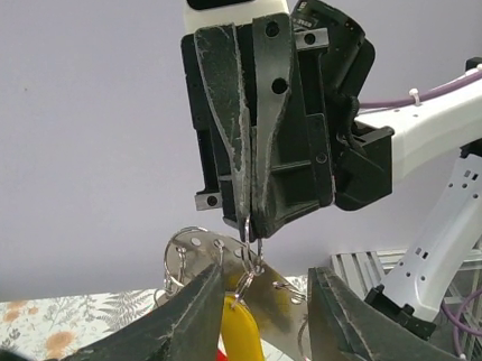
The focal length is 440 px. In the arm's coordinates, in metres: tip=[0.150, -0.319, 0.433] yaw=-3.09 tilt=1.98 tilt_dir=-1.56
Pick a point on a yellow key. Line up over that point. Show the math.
Yellow key: at (240, 330)
Going straight down, the gripper lands at: (269, 328)
Error right in the image ≈ -0.011 m
Error up in the image ≈ -0.001 m
Image right, in the arm's axes = (cos(yaw), sin(yaw)) = (cos(-3.09), sin(-3.09)) = (-0.999, -0.052)
Image up, in the arm's axes = (-sin(yaw), cos(yaw)) = (0.052, -0.999)
Move = error right × image right + error up × image up = -0.011 × (-0.999, -0.052) + (-0.001) × (0.052, -0.999) = (0.011, 0.002) m
Target = tip + move = (0.150, -0.319) + (0.011, 0.002) = (0.161, -0.317) m
Distance to move = √(0.011² + 0.002²) = 0.011 m
Lined up before moving (within 0.02 m)? 0.011 < 0.02, so yes
